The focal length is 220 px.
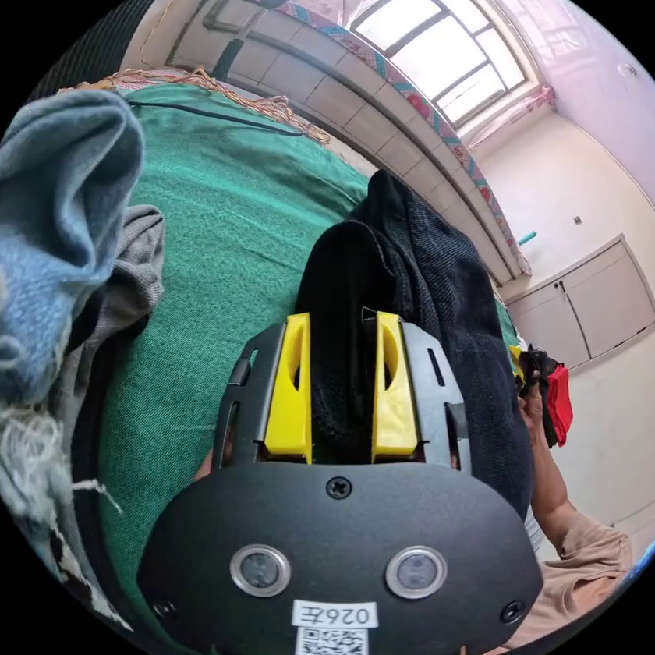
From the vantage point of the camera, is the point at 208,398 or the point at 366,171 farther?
the point at 366,171

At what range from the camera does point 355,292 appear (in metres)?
0.215

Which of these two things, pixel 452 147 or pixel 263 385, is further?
pixel 452 147

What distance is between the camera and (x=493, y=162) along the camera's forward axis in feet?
7.229

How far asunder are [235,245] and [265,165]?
16.4 centimetres

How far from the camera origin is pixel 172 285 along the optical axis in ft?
0.456

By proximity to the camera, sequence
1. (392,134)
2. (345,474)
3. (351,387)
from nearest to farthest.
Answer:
(345,474), (351,387), (392,134)

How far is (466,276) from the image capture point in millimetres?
325

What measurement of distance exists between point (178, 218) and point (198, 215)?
0.77 inches

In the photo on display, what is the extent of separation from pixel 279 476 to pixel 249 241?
200 millimetres

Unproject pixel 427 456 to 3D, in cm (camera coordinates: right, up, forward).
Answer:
(3.1, -4.1, 5.7)

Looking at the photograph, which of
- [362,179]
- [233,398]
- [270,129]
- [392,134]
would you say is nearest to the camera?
[233,398]

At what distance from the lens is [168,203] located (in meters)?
0.154

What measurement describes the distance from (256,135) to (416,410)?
0.392 metres

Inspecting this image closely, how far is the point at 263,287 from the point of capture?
187 mm

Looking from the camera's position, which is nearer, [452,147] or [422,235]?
[422,235]

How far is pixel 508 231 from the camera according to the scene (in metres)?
1.405

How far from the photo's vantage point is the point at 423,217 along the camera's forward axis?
320 mm

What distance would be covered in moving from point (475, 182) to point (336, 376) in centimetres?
159.3

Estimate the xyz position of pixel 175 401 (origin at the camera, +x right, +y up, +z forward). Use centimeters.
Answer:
(-9.5, -4.6, 11.4)

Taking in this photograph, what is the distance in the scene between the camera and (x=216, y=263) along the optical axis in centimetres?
16.7

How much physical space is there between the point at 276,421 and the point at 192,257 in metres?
0.153

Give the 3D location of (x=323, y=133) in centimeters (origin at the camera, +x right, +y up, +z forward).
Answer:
(-2.2, 50.9, 44.2)
